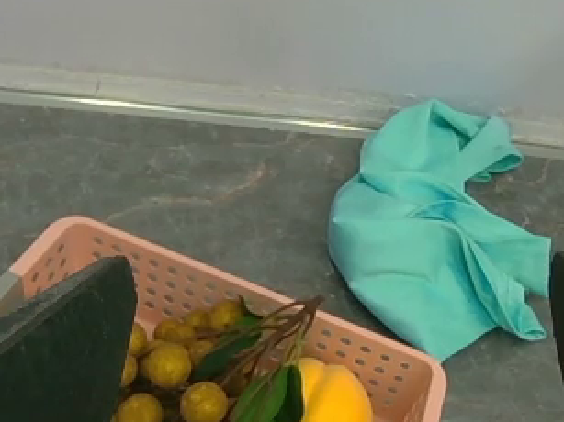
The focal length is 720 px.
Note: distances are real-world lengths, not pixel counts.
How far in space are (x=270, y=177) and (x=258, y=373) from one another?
0.291m

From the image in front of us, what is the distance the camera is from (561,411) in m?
0.576

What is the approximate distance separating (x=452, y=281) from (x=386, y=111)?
0.869 ft

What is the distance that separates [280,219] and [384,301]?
5.68 inches

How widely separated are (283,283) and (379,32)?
0.297m

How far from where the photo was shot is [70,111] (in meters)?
0.741

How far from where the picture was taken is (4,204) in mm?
645

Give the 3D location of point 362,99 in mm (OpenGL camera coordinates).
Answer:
(92, 126, -804)

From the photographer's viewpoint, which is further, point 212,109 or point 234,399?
point 212,109

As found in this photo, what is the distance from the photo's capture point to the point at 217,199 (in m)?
0.683

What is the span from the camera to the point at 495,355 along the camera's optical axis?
0.606 metres

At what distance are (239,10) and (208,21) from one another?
0.034 m

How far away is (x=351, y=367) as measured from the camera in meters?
0.521

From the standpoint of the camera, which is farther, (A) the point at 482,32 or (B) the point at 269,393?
(A) the point at 482,32

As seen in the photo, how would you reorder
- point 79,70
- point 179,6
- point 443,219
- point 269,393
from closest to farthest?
point 269,393
point 443,219
point 179,6
point 79,70

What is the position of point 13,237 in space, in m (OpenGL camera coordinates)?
(-0.222, -0.021, -0.620)

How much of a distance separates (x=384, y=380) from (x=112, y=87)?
0.435 meters

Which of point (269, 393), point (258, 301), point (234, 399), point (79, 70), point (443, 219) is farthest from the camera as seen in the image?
point (79, 70)

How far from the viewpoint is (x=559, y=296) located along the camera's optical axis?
5.35 inches

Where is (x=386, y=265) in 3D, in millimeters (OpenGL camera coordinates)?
(87, -44, -589)

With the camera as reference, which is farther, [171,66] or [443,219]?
[171,66]

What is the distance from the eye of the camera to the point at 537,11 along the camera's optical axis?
0.733 m

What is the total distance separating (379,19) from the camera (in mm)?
735
